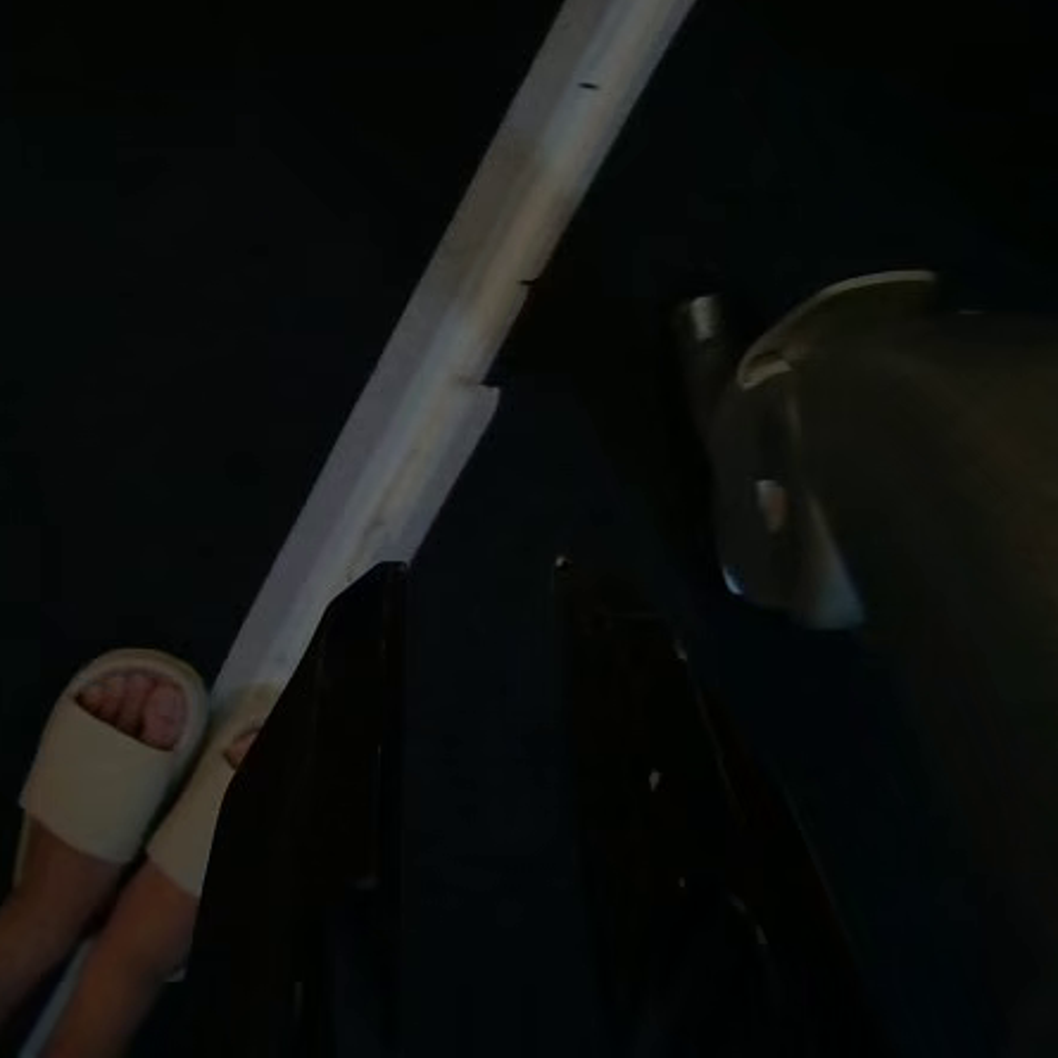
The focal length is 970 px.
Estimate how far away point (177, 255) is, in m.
0.621
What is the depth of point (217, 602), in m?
0.655
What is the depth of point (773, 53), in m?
0.544
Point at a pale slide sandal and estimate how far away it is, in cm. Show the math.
Pixel: (96, 785)
Opposite edges: (69, 844), (164, 654)
Apparent span = sqrt((164 - 69)^2 + (844 - 654)^2) = 212 px
True span: about 14.5 cm
Depth = focal length * true span / apparent span = 970 * 14.5 / 212 = 66.3 cm
